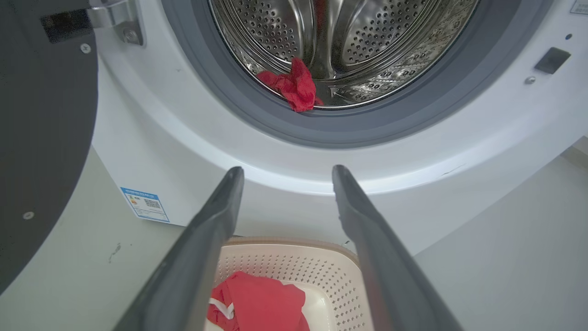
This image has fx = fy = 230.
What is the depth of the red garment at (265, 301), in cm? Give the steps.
Real size ~ 15.0 cm
Endpoints: (218, 301), (304, 301)
Size in the image = 304 - 218 = 86 px
Depth = focal length * real size / size in the image = 230 * 15.0 / 86 = 40.1 cm
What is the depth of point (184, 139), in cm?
30.7
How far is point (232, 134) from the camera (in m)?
0.314
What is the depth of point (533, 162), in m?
0.270
